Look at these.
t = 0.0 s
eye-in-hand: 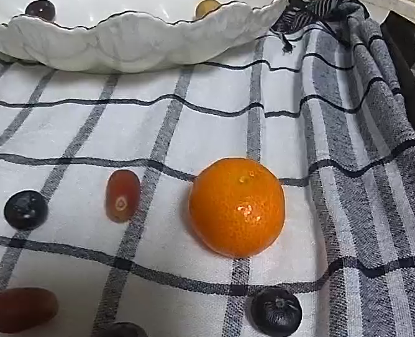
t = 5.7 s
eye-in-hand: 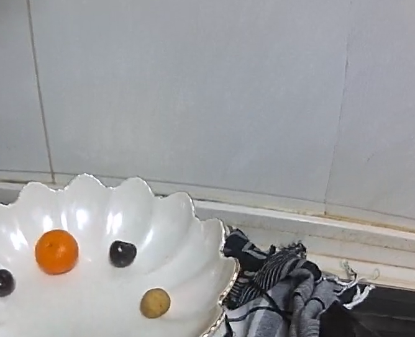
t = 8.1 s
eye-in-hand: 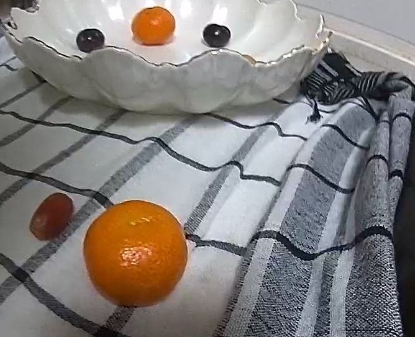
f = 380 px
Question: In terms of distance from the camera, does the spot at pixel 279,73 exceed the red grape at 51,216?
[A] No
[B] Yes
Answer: B

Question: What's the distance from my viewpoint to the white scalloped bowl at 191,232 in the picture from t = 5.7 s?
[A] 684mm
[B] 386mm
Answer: B

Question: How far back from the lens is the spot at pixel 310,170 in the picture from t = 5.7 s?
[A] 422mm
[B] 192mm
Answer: A

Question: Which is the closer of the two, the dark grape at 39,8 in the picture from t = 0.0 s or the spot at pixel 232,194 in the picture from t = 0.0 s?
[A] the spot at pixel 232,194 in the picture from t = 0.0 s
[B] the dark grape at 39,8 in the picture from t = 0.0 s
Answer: A

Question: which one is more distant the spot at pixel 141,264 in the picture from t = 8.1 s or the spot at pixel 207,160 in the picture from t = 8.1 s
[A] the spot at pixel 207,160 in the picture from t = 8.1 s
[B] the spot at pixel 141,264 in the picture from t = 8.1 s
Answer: A

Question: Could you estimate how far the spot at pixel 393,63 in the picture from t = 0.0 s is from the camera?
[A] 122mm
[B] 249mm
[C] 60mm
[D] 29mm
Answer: B

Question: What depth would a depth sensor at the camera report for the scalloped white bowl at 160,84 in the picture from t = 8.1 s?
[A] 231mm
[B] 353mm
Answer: A

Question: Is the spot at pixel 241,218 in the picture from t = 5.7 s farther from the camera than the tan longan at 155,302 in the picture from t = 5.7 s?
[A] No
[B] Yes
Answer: B

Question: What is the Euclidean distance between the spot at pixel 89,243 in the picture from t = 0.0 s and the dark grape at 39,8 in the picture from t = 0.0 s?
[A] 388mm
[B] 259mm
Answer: B

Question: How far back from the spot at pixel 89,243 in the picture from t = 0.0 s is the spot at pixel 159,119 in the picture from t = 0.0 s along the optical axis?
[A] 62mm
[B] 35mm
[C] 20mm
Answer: A

